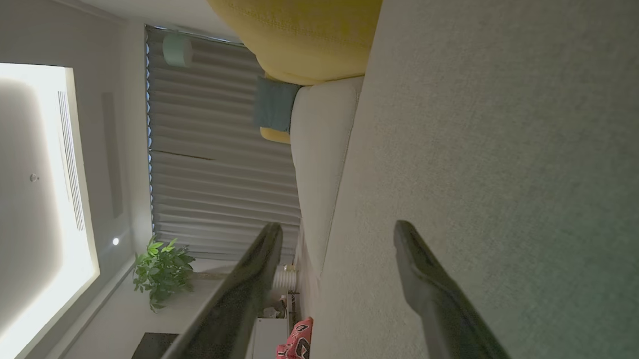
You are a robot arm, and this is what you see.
Q1. In this picture, how far from the camera is the garment at 292,357? Measure in metres.
A1. 0.54 m.

Q2. how far apart the garment at 292,357 and the surface at 91,64
Measure in metres.
A2. 3.64 m.

Q3. Can you tell how far the surface at 84,74 is from the camera? Measure in metres.
A3. 2.88 m.

Q4. Could you estimate how far the surface at 91,64 is from the camera? Measure in metres.
A4. 2.96 m.

